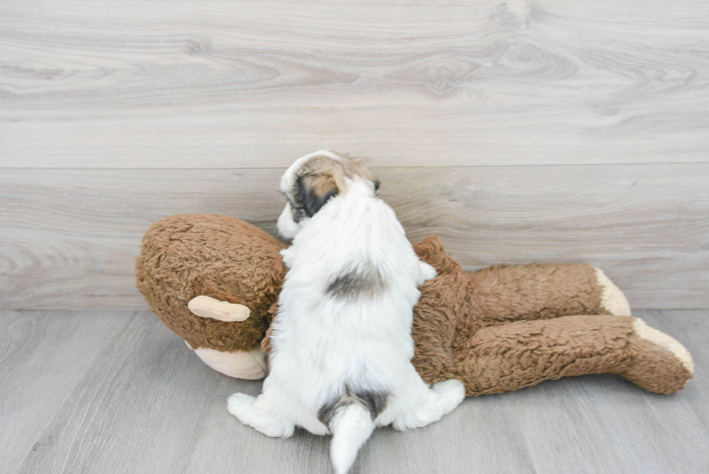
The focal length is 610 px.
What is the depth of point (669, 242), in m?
0.66
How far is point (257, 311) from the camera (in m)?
0.55
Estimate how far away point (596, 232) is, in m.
0.65
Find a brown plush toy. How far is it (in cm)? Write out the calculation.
Position in the image: (448, 314)
Opposite edges: (135, 275), (691, 357)
Span in pixels = √((691 − 135)² + (357 − 275)²) = 562 px
Physical span ≈ 52.0 cm
Distance from the camera = focal length × physical span ÷ span in pixels = 610 × 52.0 ÷ 562 = 56.4 cm
